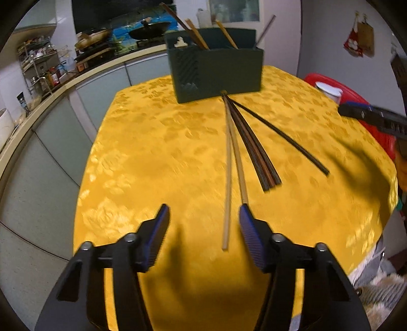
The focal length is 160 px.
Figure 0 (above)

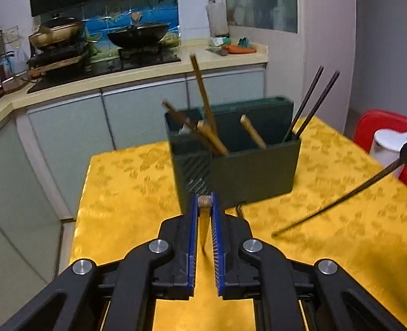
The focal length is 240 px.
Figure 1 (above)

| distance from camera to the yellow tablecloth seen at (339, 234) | 0.34 meters. |
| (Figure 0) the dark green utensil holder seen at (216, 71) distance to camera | 0.28 meters. |
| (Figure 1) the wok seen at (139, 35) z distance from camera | 0.95 meters. |
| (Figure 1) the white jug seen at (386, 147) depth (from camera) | 0.57 meters. |
